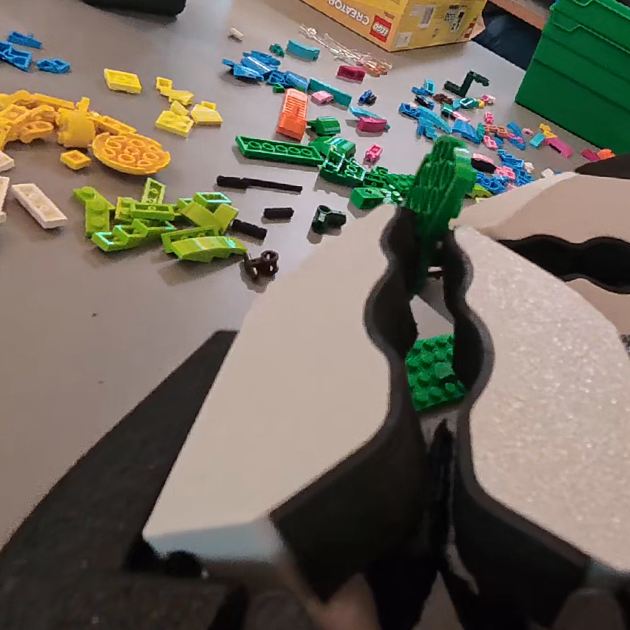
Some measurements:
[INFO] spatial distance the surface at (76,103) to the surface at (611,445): 30.2 centimetres
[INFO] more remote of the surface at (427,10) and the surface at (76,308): the surface at (427,10)
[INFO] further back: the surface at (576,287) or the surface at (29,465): the surface at (29,465)
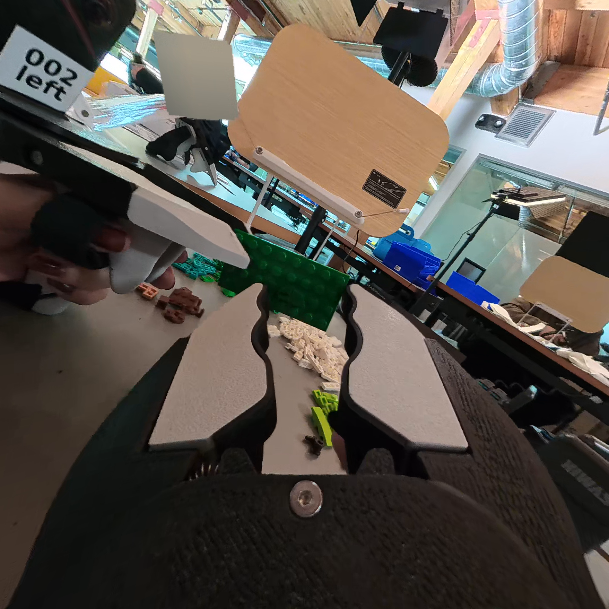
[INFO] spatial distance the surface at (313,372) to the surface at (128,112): 60.7 centimetres
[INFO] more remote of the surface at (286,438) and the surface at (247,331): the surface at (286,438)
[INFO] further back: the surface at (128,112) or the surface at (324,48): the surface at (128,112)
